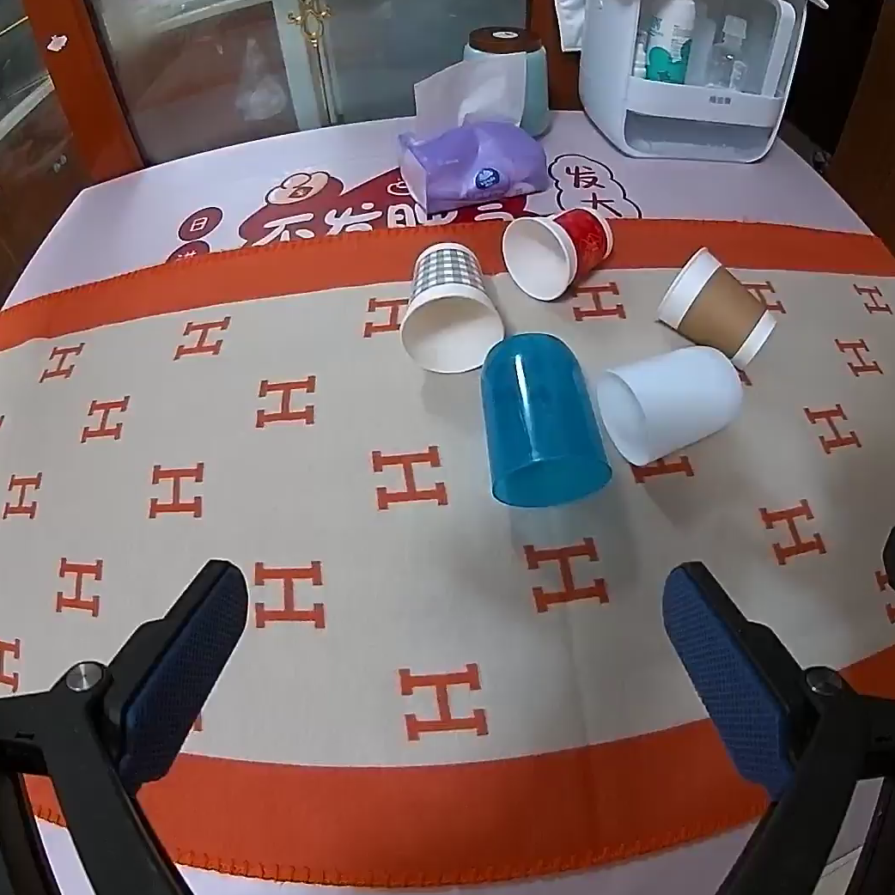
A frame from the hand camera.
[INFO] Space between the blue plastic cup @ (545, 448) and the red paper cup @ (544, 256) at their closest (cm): 9
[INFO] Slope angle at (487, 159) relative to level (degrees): 49
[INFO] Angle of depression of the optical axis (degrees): 60
